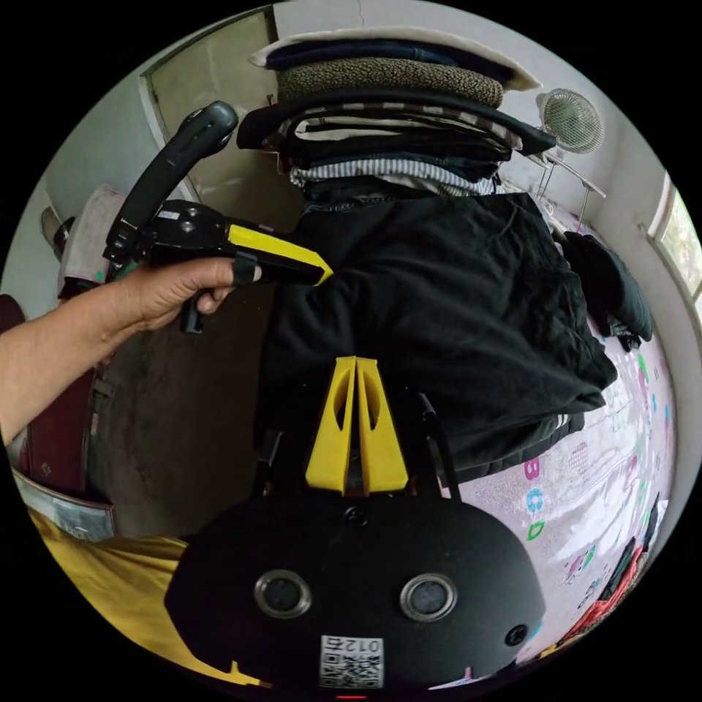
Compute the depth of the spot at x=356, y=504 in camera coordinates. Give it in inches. 1.8 in
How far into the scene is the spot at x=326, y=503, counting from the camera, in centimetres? 4.7 cm
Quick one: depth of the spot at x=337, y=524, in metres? 0.042 m
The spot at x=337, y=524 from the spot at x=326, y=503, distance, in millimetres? 7 mm
